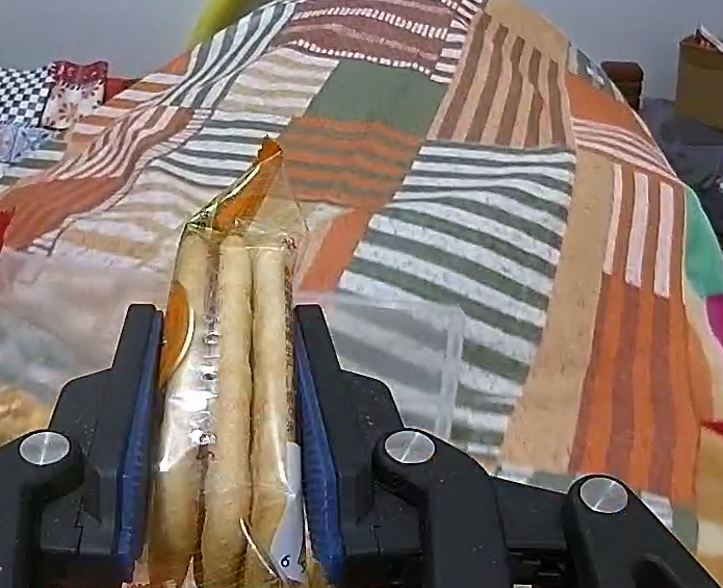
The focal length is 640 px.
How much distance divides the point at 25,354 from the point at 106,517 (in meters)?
0.31

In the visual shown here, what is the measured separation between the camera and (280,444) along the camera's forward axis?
100 millimetres

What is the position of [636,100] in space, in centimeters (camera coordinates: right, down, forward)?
(43.4, -26.9, 89.6)

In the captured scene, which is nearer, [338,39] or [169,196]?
[169,196]

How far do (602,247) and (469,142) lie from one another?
145mm

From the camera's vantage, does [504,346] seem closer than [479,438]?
No

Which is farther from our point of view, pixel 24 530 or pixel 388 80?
pixel 388 80

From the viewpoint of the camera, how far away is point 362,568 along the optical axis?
0.251ft

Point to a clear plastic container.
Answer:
(403,346)

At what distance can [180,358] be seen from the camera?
0.353ft

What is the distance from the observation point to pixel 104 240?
392mm

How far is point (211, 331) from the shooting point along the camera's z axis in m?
0.11

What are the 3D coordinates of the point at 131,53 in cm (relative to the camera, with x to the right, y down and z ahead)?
(-60.6, -63.8, 155.4)

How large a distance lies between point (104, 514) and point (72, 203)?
0.44 metres

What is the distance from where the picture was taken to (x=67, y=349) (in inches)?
13.73

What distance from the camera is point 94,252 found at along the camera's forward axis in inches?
15.22

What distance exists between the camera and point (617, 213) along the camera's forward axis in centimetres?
43.3

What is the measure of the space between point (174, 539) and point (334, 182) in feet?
1.25
